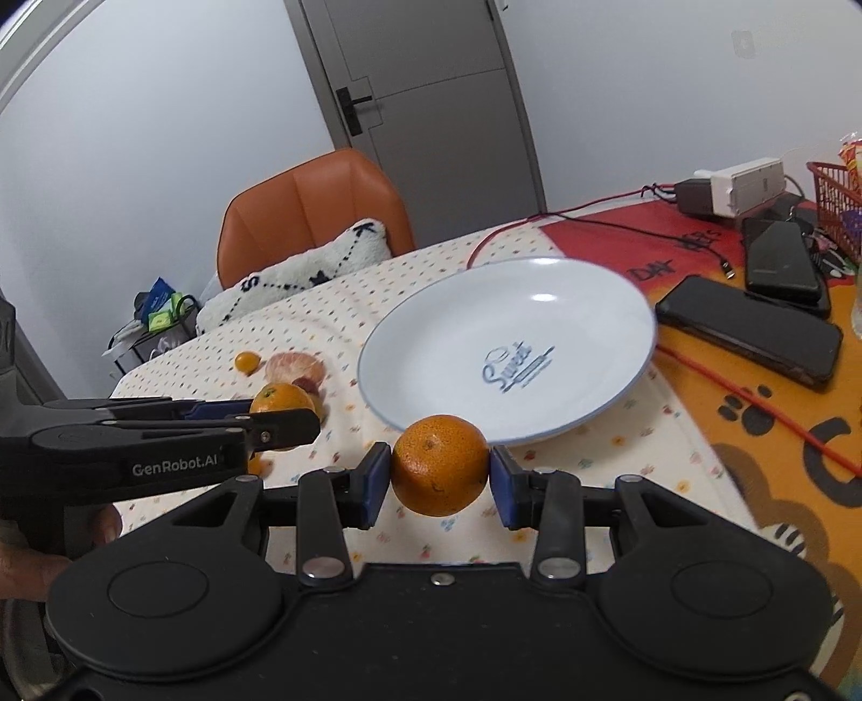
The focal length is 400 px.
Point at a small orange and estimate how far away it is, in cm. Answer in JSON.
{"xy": [441, 453], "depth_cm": 13.0}
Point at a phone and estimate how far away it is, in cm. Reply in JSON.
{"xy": [761, 329], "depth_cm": 22.8}
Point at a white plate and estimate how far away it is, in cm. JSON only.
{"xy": [522, 349], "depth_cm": 30.0}
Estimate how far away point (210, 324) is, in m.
0.79
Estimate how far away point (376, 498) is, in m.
0.10
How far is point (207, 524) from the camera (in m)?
0.07
